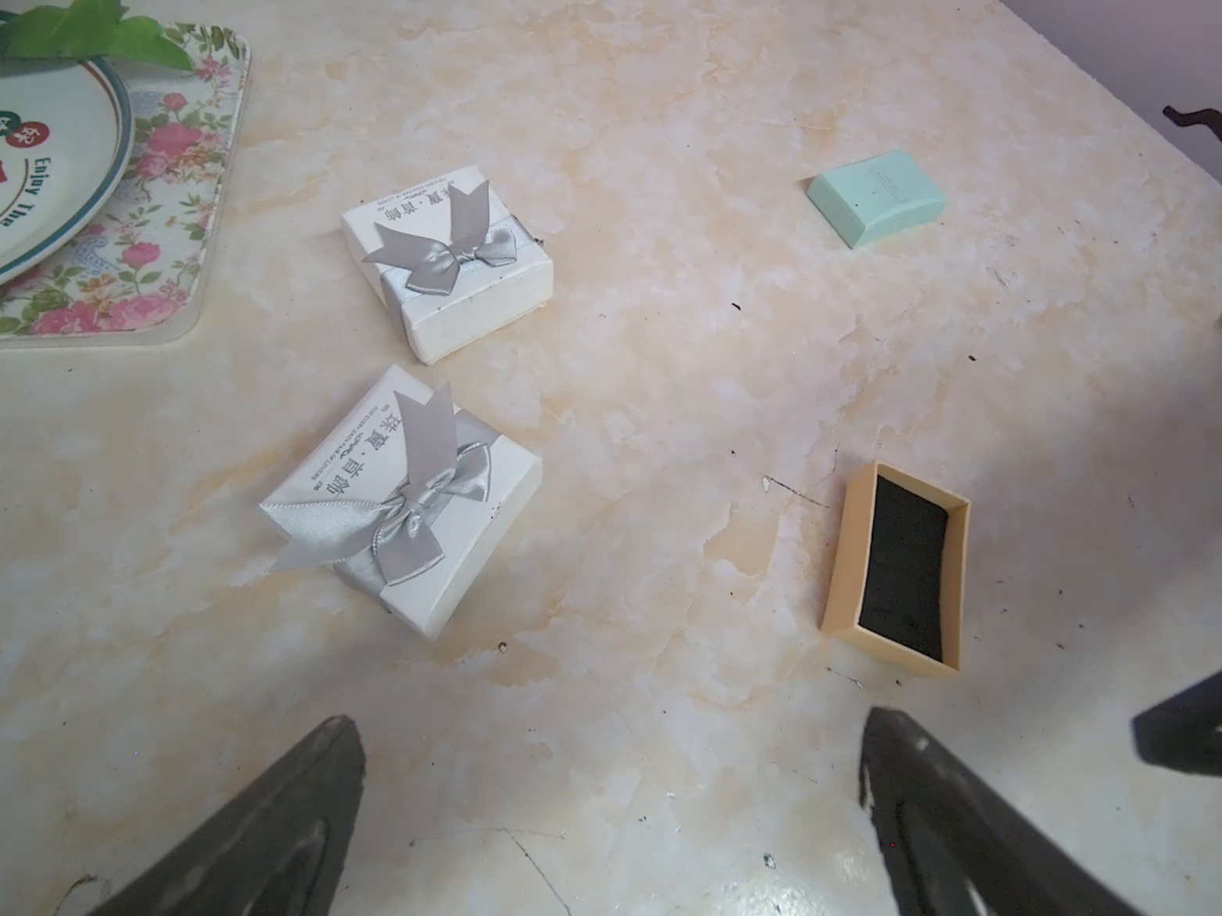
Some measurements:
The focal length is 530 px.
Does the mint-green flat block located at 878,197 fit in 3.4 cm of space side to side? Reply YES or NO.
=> NO
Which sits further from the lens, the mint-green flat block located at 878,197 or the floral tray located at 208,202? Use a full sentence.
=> Comparing the mint-green flat block located at 878,197 and the floral tray located at 208,202, the more distant object is the mint-green flat block.
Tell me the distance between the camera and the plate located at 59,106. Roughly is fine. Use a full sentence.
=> From the viewpoint of this photo, the plate located at 59,106 is 27 cm away.
